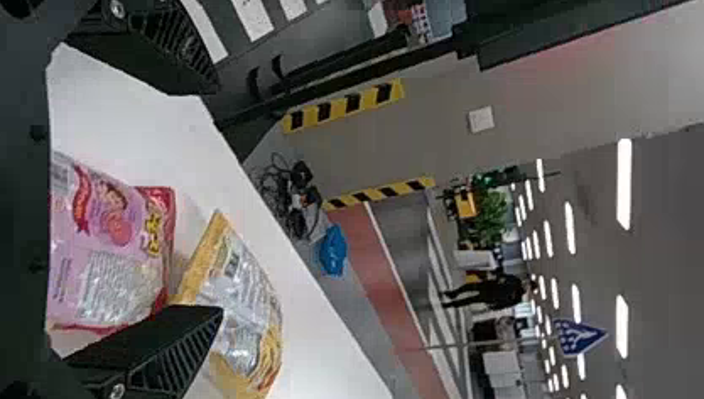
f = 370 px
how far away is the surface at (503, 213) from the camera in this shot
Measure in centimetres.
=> Estimated at 1099.0 cm.
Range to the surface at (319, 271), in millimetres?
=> 2367 mm.
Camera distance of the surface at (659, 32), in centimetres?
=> 174.5 cm from the camera.
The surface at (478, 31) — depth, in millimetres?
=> Close to 1141 mm.
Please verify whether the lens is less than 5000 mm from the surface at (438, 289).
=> no
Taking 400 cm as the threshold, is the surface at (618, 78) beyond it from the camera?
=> no
